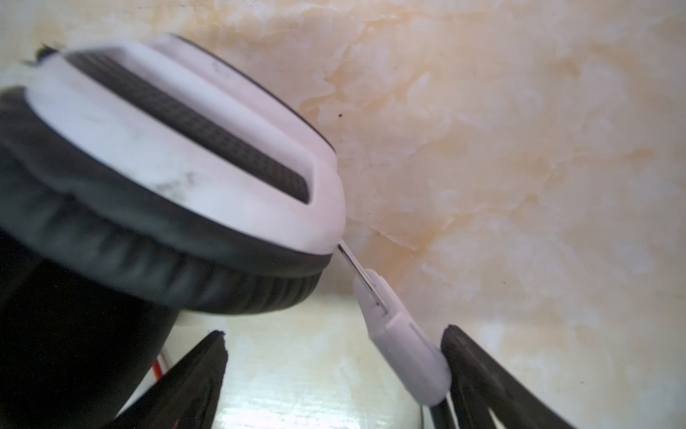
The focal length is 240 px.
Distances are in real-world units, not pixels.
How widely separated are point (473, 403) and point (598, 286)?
0.106 m

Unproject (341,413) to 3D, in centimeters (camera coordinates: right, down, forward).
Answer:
(0.5, 10.5, 12.9)

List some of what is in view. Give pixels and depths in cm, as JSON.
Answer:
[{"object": "white ear cup", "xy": [167, 148], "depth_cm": 5.1}]

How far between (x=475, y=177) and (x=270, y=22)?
0.153m

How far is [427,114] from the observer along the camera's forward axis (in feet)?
0.461

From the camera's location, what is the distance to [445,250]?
5.22 inches

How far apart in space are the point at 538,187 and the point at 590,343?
7.8 centimetres

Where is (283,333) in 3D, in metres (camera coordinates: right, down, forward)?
(-0.028, 0.068, 0.135)

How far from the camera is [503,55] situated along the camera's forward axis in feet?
0.462

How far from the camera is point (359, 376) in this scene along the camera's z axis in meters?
0.130

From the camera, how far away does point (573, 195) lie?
13.1 centimetres

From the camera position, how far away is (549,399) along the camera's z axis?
0.122 metres

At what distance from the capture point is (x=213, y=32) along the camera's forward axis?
0.156 metres

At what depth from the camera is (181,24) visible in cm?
15.8

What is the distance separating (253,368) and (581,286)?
0.592 ft
